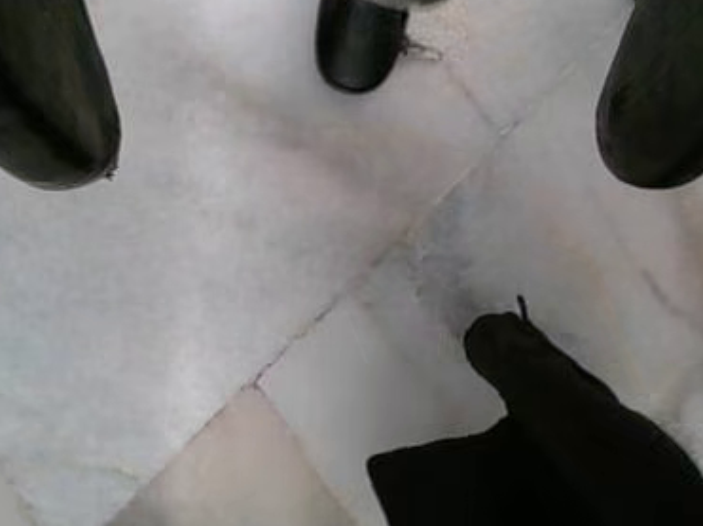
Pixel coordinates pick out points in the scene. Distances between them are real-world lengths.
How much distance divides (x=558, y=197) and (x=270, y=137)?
0.802 feet

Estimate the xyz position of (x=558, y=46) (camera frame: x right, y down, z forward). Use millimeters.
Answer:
(170, -179, 607)

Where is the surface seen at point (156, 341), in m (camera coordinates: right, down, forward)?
(-0.162, 0.065, 0.624)

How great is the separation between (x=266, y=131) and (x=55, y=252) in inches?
7.85

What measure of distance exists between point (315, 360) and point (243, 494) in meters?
0.132

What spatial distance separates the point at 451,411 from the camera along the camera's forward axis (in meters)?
0.642

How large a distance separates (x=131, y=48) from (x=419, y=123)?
0.240 meters

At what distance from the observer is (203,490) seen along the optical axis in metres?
0.642

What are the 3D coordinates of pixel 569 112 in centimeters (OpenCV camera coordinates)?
(18.1, -12.5, 61.4)

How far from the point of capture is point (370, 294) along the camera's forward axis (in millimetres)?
626

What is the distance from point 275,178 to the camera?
2.002 ft

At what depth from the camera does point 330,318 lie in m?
0.627

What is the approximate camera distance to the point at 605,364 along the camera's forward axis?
2.110 ft

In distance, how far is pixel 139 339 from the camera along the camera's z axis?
623mm

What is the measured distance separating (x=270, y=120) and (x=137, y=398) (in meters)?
0.257

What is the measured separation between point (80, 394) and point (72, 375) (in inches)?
0.68

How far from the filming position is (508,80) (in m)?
0.609

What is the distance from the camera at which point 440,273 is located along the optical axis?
2.055 ft
